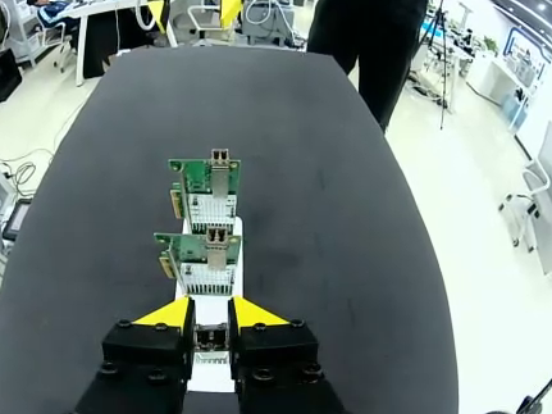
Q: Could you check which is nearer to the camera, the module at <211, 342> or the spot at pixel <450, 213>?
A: The module at <211, 342>.
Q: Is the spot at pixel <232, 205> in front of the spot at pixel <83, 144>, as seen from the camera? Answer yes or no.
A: Yes.
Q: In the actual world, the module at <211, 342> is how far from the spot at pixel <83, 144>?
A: 0.490 meters.
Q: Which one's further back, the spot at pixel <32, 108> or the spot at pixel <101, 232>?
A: The spot at pixel <32, 108>.
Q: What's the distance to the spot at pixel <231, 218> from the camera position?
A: 0.297 meters.
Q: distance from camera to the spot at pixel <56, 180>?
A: 0.358 meters.
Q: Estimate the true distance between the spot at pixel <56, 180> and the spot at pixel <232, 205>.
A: 0.344 meters.
